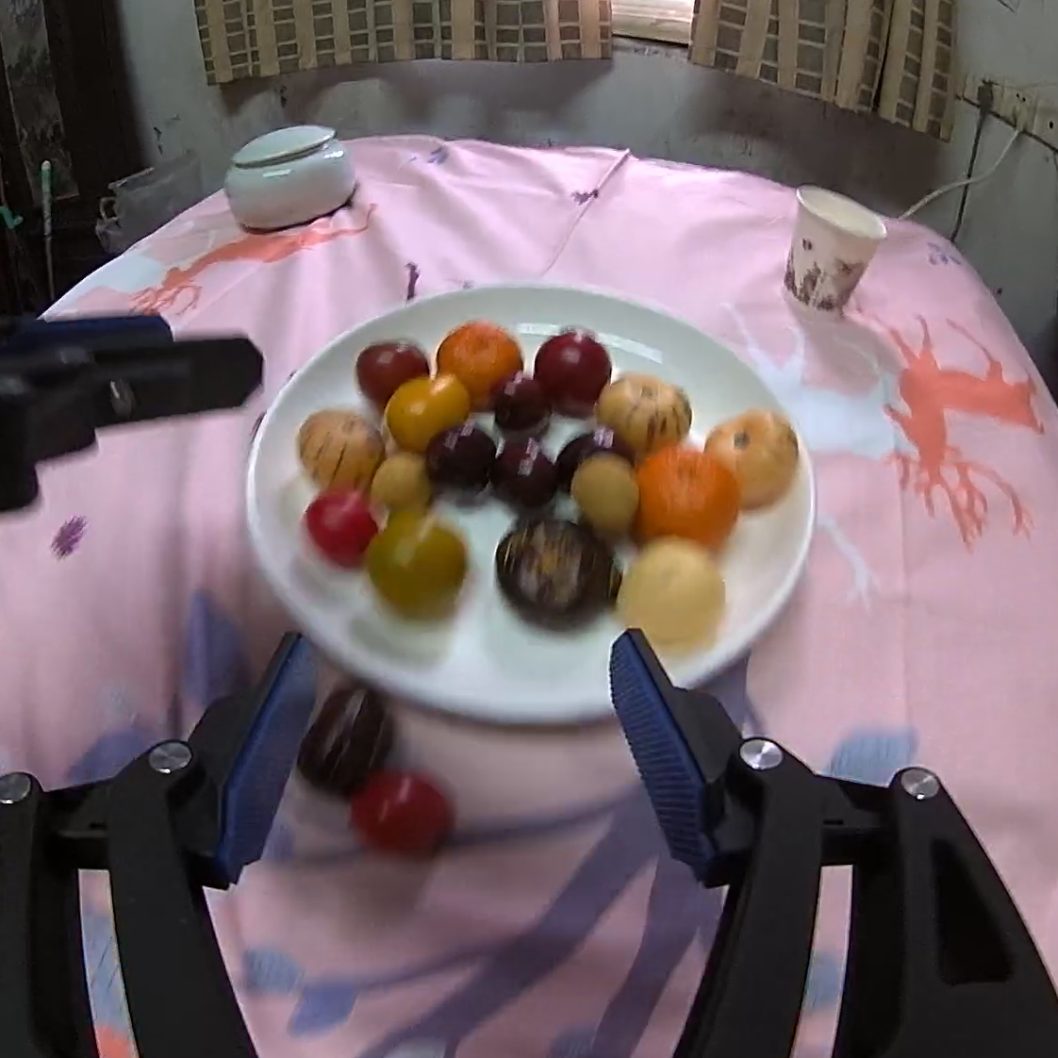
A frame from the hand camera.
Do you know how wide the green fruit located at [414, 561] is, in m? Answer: 0.036
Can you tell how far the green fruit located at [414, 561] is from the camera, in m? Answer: 0.205
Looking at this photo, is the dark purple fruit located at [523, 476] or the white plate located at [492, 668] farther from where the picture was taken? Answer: dark purple fruit
